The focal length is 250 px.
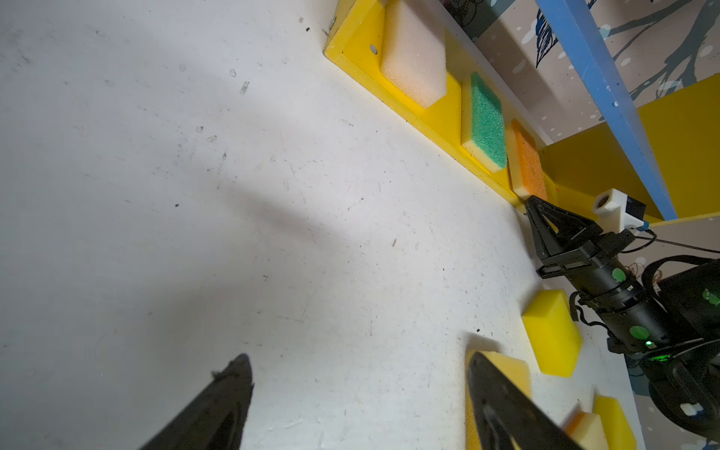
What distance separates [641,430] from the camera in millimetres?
486

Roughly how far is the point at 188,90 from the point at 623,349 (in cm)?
50.7

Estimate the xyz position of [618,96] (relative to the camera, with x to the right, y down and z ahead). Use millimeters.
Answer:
(258, -113, 250)

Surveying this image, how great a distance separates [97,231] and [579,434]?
0.491 m

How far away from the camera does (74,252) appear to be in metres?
0.109

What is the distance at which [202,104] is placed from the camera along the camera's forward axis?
0.511 ft

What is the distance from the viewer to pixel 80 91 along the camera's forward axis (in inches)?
4.84

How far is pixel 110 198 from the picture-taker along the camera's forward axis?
0.394 feet

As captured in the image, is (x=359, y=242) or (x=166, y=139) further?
(x=359, y=242)

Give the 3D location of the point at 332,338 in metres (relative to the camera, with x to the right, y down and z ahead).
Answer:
(-0.017, 0.074, 0.168)

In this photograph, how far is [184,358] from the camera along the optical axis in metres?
0.122

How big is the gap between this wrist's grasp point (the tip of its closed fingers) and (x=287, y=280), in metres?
0.080

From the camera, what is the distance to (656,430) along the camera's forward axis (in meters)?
0.518

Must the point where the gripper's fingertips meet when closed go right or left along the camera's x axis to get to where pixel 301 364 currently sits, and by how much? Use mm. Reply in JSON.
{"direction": "left", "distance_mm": 33}

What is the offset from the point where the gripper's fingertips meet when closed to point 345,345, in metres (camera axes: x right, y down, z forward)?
(-0.008, 0.029, 0.078)

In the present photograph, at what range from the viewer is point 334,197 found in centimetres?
19.6

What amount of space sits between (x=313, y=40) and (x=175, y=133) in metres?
0.146

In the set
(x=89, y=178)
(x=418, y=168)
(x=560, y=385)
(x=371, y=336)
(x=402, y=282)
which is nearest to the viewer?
(x=89, y=178)

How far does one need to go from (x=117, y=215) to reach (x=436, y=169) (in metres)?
0.271

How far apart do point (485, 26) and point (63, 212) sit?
62.1cm

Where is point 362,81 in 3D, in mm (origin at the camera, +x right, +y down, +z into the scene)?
(4, -124, 244)

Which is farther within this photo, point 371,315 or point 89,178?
point 371,315

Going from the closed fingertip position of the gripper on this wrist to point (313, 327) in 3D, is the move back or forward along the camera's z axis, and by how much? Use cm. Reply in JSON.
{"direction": "forward", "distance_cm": 6.8}

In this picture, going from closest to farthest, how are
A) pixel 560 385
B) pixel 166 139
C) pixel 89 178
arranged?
1. pixel 89 178
2. pixel 166 139
3. pixel 560 385

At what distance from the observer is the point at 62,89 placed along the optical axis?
4.69 inches

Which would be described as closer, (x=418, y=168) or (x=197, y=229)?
(x=197, y=229)

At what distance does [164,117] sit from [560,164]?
2.066 feet
